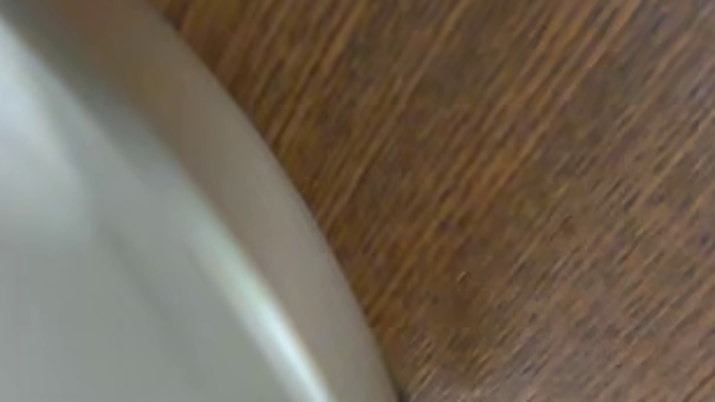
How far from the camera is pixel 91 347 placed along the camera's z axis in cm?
10.3

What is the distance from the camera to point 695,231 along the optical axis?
84 millimetres

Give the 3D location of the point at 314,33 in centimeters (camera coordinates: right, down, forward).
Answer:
(-0.5, -1.8, 8.3)

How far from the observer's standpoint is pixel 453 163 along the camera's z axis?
3.39 inches

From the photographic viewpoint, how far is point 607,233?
0.09m

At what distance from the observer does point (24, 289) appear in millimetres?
100

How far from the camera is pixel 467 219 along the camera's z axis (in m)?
0.09

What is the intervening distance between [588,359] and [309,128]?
0.148ft

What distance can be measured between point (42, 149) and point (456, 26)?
5.0 centimetres

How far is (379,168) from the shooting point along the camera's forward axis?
88 mm

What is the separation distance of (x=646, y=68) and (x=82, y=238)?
6.9cm

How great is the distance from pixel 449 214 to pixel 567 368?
0.03m

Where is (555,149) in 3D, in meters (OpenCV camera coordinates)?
(0.022, -0.006, 0.083)

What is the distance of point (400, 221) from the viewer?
0.09 metres

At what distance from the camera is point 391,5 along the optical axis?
0.263 ft

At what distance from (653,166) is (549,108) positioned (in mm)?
13

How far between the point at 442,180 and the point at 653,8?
0.095ft

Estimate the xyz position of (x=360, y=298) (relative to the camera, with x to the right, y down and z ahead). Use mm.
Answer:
(1, 12, 96)
